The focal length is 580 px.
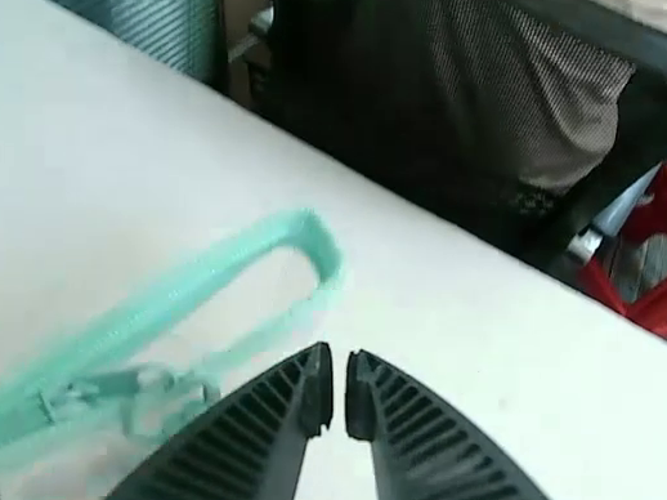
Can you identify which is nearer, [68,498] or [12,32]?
[68,498]

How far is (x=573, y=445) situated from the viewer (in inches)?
15.39

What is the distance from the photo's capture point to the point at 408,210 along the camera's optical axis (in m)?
0.466

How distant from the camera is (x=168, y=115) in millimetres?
468

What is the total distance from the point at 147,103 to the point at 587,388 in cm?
39.7

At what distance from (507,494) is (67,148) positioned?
1.391ft

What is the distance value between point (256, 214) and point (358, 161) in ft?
0.666

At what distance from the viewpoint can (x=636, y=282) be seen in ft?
4.776

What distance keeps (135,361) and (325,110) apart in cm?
35.4

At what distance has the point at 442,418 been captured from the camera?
10.8 centimetres

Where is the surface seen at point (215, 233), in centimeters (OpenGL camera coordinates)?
(-8.5, 1.2, -42.3)

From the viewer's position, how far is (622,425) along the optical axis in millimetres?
405

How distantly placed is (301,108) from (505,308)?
31.8cm

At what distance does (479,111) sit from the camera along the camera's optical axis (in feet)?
1.724

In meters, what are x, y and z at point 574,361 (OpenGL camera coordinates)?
(0.177, -0.082, -0.425)

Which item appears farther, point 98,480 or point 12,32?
point 12,32

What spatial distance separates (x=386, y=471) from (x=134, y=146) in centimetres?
40.1

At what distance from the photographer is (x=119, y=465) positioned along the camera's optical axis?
330mm

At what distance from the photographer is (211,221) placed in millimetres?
427

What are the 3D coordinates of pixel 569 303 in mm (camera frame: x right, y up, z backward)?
(184, -42, -451)
